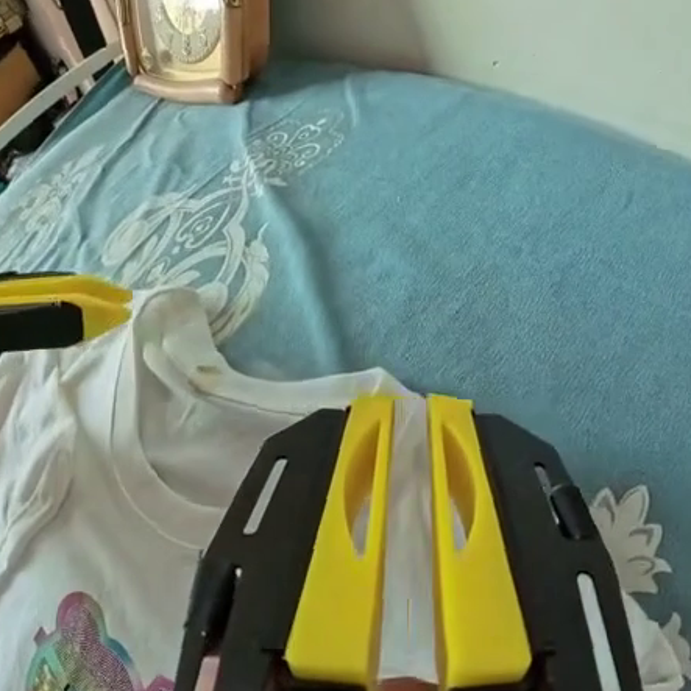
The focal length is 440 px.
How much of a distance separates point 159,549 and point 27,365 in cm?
26.3

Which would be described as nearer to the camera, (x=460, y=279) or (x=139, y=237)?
(x=460, y=279)

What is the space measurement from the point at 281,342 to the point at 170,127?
0.47m

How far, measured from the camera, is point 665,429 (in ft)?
0.63

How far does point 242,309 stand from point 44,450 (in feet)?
0.66

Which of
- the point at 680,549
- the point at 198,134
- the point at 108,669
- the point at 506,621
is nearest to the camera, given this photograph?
the point at 506,621

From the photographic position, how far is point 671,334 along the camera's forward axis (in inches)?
8.61

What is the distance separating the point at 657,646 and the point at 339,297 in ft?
0.93

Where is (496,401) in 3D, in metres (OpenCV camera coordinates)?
(0.085, 0.030, 0.233)

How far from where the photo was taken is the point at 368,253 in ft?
1.05

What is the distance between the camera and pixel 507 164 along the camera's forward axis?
334 millimetres

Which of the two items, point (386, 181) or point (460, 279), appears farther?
point (386, 181)

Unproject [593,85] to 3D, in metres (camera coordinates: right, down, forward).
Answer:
(0.223, -0.259, 0.338)

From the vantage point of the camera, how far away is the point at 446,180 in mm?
342

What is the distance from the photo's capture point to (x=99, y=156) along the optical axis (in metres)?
0.61

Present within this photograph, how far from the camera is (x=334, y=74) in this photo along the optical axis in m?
0.51

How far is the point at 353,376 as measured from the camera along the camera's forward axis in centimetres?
25.0

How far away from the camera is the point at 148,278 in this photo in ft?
1.28

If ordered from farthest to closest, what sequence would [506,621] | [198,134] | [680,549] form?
[198,134]
[680,549]
[506,621]

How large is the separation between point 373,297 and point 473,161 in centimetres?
16.0

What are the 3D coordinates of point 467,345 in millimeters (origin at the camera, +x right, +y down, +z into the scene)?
(73, -1, 257)

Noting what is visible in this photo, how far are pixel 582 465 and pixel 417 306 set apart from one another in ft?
0.47

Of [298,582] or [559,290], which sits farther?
[559,290]
